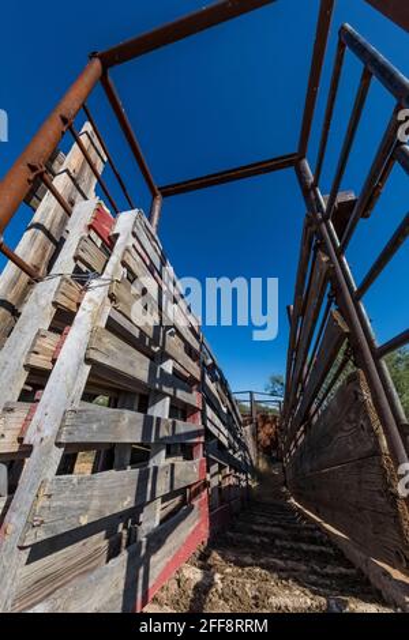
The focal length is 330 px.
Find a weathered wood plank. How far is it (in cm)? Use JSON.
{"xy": [102, 496], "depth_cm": 137.9}
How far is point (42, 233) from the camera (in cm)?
204.8
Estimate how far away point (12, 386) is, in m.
1.38
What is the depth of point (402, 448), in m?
1.40
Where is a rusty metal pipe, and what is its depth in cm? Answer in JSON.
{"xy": [349, 138], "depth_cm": 178.5}
